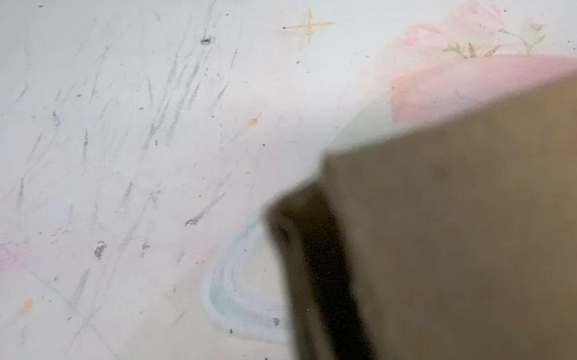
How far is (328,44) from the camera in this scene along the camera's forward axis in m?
0.289

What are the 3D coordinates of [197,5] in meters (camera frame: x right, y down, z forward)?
(-0.051, -0.101, 0.340)

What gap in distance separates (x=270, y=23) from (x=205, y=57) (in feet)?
0.146

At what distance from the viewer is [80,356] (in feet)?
0.683

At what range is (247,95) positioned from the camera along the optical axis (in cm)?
27.8

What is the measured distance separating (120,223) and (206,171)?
0.045 m

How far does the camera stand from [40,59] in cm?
33.9

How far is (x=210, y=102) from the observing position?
0.282 meters

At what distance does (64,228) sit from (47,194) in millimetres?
25

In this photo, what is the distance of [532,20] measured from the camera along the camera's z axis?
10.35 inches

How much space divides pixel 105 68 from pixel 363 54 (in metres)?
0.152

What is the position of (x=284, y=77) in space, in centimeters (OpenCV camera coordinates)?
(0.2, -5.2, 28.1)

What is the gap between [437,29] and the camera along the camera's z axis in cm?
27.6

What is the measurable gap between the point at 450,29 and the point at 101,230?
8.35 inches

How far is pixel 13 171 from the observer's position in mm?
284

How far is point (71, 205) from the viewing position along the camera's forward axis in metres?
0.260

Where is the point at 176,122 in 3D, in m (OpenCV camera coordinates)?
(-0.055, -0.026, 0.279)
